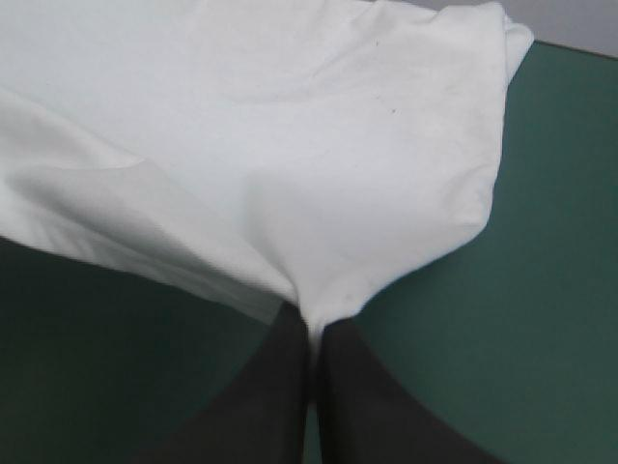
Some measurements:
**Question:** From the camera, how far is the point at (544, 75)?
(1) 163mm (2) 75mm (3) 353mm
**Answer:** (3)

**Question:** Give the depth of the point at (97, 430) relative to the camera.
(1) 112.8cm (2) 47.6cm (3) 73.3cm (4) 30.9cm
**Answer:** (4)

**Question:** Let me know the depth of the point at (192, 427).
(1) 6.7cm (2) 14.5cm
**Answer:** (1)

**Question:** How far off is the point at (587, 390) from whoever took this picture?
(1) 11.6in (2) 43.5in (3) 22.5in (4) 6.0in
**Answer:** (1)

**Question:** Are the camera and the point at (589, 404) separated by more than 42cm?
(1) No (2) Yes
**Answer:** (1)

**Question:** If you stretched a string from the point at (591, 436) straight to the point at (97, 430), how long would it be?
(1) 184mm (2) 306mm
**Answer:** (2)

